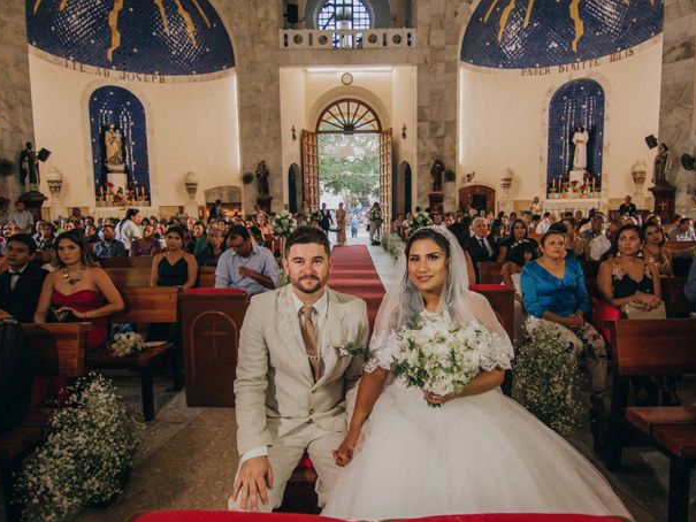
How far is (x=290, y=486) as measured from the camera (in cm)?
229

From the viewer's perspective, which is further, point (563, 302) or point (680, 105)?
point (680, 105)

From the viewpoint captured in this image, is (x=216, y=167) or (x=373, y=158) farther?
(x=373, y=158)

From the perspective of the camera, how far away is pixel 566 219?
29.9 feet

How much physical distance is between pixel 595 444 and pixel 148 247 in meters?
7.02

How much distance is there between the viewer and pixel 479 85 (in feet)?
58.6

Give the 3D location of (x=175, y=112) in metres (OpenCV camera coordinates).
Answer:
(-6.53, -5.65, 17.60)

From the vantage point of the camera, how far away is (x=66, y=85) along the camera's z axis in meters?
15.5

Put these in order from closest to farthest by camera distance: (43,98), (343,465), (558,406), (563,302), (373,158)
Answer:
1. (343,465)
2. (558,406)
3. (563,302)
4. (43,98)
5. (373,158)

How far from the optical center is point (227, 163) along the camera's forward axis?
18.1 metres

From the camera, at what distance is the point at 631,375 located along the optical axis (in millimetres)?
2983

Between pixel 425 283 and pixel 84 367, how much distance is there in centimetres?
235

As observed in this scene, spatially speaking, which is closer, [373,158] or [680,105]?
[680,105]

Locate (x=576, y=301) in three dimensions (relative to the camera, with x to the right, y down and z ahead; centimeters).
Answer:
(201, 36, 406)

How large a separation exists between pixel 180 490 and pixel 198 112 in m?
17.1

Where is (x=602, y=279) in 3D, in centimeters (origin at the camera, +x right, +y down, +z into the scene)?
(237, 18, 429)

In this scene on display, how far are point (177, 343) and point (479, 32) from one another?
1708 centimetres

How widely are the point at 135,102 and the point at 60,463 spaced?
17.5 meters

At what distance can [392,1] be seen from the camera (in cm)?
2024

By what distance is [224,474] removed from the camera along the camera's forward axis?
3.12m

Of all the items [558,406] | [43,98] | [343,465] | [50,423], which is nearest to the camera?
[343,465]

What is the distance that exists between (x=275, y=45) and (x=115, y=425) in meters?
16.3

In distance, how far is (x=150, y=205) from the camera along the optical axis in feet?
57.8
